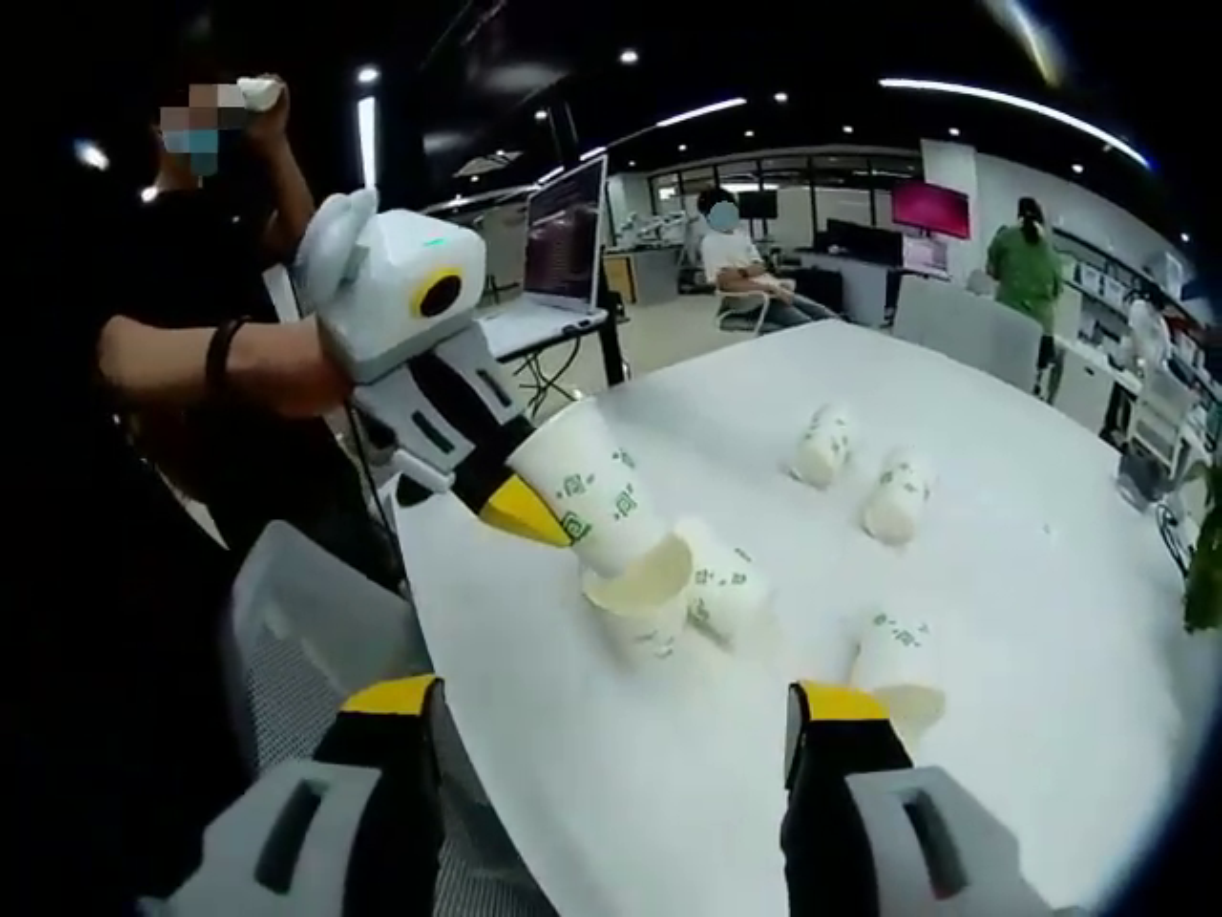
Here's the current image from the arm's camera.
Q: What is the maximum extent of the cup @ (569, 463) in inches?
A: 3.2
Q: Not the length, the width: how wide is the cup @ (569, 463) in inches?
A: 1.8
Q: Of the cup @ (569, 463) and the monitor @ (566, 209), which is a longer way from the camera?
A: monitor
